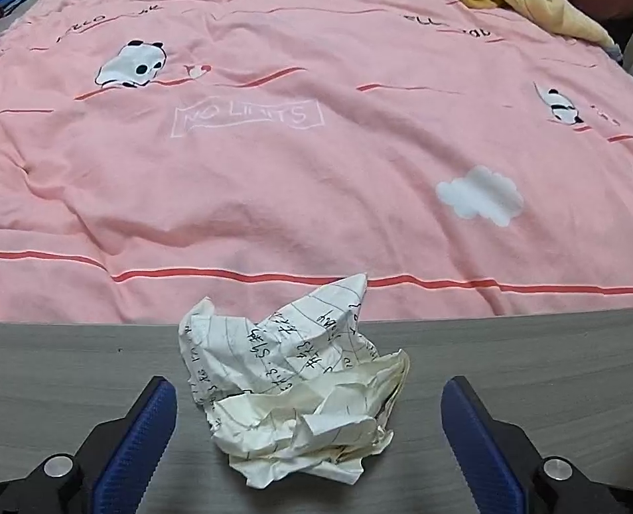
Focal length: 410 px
I want the one farther from the camera, the pink duvet at (294, 120) or the spot at (100, 263).
Answer: the pink duvet at (294, 120)
I need to know which of the spot at (497, 44) and the spot at (168, 36) is farther from the camera.
Answer: the spot at (497, 44)
the spot at (87, 185) further from lens than the spot at (353, 362)
Answer: yep
